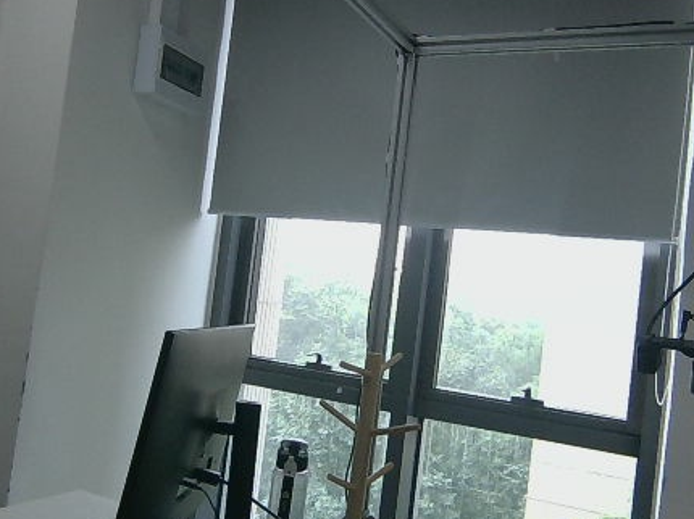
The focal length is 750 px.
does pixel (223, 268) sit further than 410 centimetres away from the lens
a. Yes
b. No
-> b
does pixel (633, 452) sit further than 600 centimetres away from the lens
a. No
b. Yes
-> a
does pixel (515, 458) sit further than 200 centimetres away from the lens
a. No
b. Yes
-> b
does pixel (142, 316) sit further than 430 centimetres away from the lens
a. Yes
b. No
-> b
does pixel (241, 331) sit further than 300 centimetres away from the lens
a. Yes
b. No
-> b
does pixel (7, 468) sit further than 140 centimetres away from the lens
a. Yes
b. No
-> a
